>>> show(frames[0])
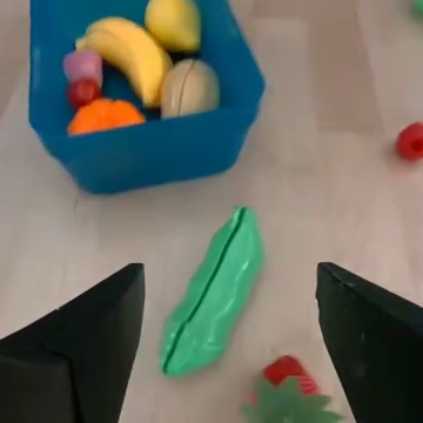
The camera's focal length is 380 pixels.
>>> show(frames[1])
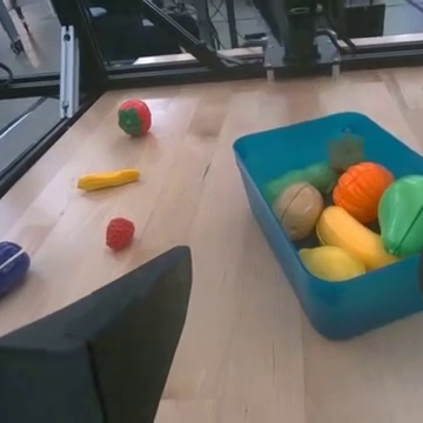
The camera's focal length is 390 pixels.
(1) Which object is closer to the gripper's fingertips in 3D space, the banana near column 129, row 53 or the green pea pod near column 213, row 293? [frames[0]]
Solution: green pea pod
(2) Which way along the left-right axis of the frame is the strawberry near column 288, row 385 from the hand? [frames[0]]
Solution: right
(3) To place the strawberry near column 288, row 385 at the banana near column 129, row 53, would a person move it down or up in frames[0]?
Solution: up
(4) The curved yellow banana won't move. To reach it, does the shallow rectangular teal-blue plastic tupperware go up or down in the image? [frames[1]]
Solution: up
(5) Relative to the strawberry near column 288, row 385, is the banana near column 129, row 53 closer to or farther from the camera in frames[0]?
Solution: farther
